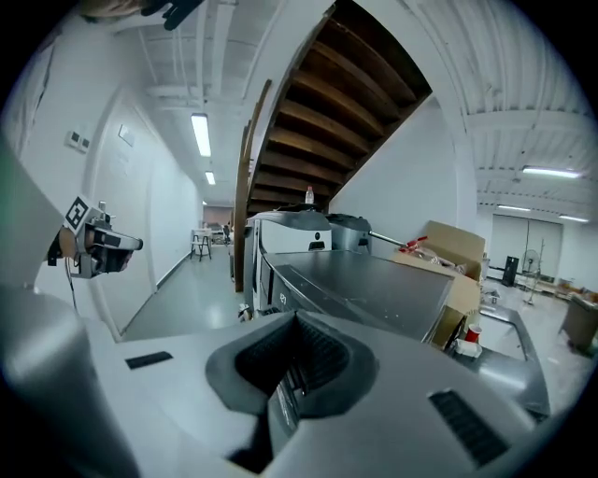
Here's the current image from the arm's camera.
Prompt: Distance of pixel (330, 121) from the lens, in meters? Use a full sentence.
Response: Pixel (330, 121) appears at a camera distance of 1.089 meters.

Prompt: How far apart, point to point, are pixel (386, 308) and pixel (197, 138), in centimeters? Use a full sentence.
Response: The straight-line distance between pixel (386, 308) and pixel (197, 138) is 253.8 centimeters.

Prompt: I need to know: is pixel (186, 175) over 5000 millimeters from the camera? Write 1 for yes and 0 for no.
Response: 0

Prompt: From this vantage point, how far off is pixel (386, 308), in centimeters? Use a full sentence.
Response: Pixel (386, 308) appears at a camera distance of 21.9 centimeters.

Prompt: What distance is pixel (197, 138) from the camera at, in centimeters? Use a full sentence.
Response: Seen from the camera, pixel (197, 138) lies at a depth of 146.2 centimeters.

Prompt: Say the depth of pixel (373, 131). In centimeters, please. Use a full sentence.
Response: The camera is separated from pixel (373, 131) by 118.2 centimeters.

